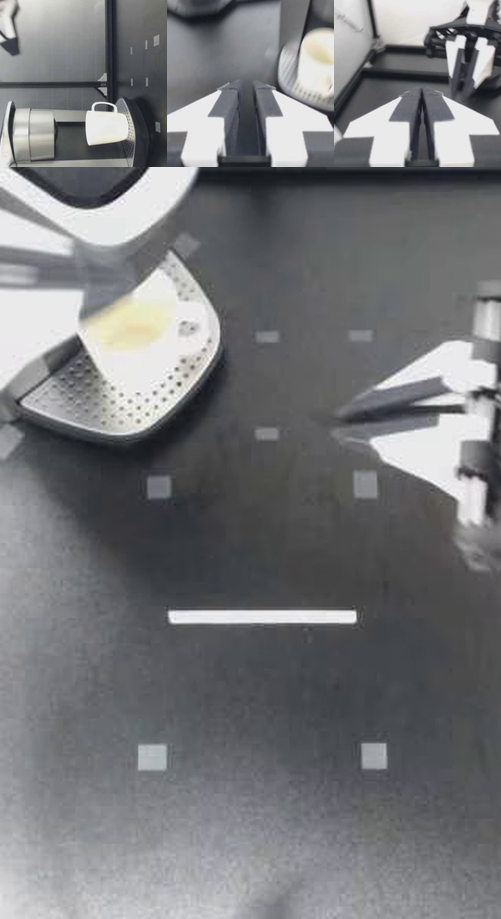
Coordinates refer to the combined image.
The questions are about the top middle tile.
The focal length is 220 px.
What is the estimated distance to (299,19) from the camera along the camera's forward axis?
40.7 cm

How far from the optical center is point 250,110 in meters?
0.44

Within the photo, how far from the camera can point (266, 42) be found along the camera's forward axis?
0.55 meters

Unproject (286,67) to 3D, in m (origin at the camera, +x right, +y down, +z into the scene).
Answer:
(0.074, -0.032, 0.453)

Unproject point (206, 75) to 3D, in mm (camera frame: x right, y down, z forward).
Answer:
(-99, -17, 494)

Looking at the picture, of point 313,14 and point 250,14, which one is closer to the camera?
point 313,14

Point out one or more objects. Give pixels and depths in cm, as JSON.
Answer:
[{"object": "cup", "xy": [323, 59], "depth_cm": 40.6}]

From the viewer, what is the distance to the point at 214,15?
1.956 feet

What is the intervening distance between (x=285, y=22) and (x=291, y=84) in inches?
4.78

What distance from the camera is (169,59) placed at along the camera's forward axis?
0.53 m

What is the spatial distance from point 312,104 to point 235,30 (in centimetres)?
28.7

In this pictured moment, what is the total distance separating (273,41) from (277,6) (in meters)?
0.14

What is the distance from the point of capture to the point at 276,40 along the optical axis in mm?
550

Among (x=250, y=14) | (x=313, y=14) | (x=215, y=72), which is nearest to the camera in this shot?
(x=313, y=14)

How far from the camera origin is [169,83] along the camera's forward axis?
482 millimetres

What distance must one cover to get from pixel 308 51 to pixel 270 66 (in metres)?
0.12

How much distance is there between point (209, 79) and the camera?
489 millimetres

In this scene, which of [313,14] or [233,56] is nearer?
[313,14]
